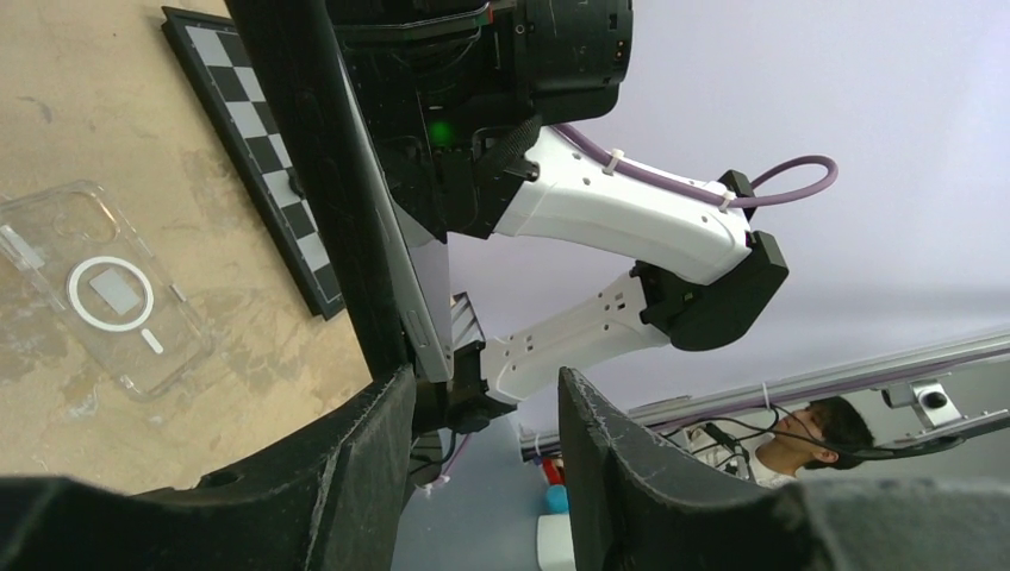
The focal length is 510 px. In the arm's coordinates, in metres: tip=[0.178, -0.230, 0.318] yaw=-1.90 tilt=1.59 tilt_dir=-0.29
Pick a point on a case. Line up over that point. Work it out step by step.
Case: at (72, 244)
Where the gripper would land: left of the image
Gap right in the image ≈ -0.041 m (measured in the arm's xy plane; from this camera angle, the point appears right of the landing spot)
Gap up in the image ≈ 0.175 m
Image right, in the arm's axes = (cos(yaw), sin(yaw)) = (cos(-1.90), sin(-1.90)) = (-0.323, -0.946)
Image up, in the arm's axes = (-sin(yaw), cos(yaw)) = (0.946, -0.323)
Move = gap right × image right + gap up × image up = -0.041 × (-0.323, -0.946) + 0.175 × (0.946, -0.323) = (0.179, -0.018) m
Target = tip + move = (0.178, -0.230) + (0.179, -0.018) = (0.357, -0.248) m
Length of the move = √(0.179² + (-0.018)²) = 0.180 m
Lined up to begin with (within 0.02 m)? 0.180 ≥ 0.02, so no
